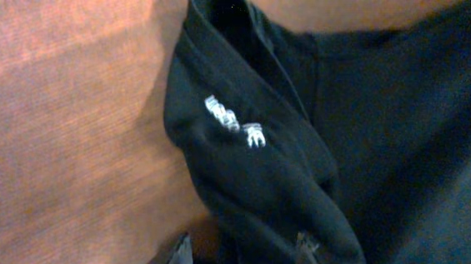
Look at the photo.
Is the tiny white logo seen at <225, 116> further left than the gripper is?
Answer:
yes
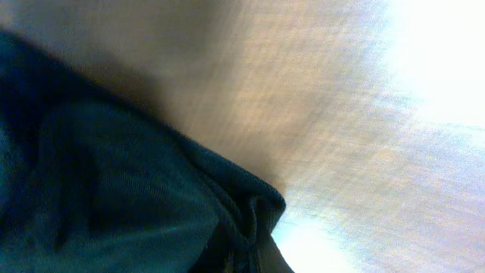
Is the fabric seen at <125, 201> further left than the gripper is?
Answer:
yes
